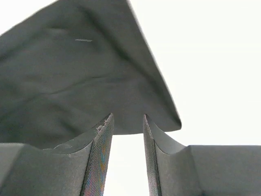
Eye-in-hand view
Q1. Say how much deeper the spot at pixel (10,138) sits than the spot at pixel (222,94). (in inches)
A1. 3

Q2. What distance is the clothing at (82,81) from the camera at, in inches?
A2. 8

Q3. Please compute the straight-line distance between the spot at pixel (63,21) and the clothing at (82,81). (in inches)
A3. 3

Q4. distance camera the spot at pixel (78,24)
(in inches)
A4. 6

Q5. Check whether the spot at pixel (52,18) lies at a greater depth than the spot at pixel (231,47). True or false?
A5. True.

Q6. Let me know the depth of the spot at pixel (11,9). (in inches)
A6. 7

